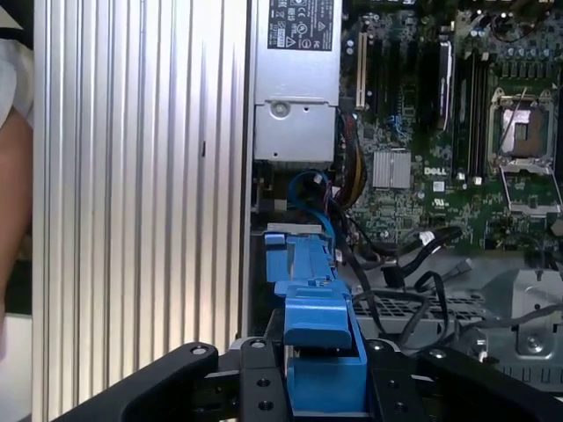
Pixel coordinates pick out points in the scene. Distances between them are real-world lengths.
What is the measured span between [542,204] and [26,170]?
2.370ft

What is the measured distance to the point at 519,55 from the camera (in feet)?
1.316

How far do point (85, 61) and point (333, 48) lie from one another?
34.3 centimetres

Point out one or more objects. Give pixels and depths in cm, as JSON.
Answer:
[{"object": "blue carrier", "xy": [316, 324], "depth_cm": 10.7}]

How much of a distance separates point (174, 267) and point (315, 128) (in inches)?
10.96

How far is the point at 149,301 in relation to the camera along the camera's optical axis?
0.451m

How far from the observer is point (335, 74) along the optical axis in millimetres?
268

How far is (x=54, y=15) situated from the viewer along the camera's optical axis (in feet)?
1.432

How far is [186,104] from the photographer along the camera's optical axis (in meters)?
0.442

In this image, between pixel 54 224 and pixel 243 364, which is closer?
pixel 243 364

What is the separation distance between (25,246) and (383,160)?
1.927ft

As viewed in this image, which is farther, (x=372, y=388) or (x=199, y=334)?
(x=199, y=334)

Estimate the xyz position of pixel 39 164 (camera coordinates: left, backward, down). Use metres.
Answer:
(0.315, -0.445, -0.065)

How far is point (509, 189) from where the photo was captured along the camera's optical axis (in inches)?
16.35

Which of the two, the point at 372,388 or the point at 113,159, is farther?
the point at 113,159

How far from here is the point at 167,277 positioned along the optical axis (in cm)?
45.0

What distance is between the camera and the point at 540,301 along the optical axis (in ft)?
1.109

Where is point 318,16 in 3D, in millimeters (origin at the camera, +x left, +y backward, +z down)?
(-28, -265, -153)
